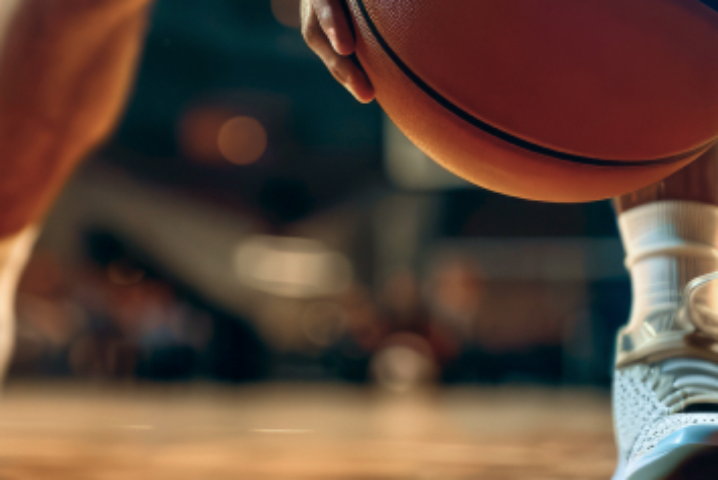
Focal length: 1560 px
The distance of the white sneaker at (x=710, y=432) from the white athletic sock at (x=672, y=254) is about eighteen centimetres.
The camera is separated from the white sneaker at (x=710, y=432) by seventy-nine centimetres.
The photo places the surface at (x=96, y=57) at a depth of one hundred twenty centimetres.
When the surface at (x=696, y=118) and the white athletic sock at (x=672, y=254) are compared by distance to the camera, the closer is the surface at (x=696, y=118).
